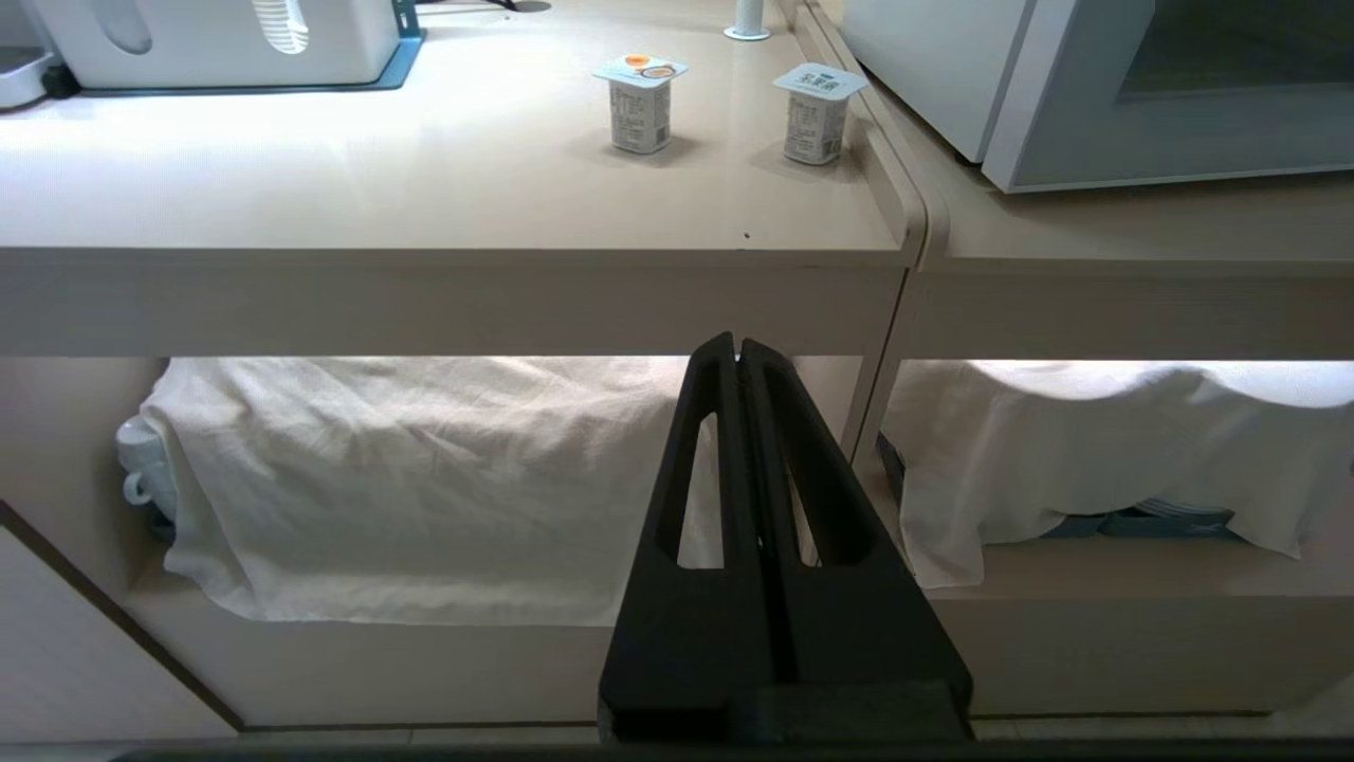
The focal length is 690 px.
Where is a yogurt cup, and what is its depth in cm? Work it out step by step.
Location: (641, 75)
Edge pixels: (623, 149), (644, 54)
Apparent size = √((644 - 623)² + (149 - 54)²) = 97 px
Actual size ≈ 7.9 cm
Distance from the camera = focal length · actual size / apparent size = 690 · 7.9 / 97 = 56.2 cm
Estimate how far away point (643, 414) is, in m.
0.76
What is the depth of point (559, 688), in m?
0.98
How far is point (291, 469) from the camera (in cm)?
79.2
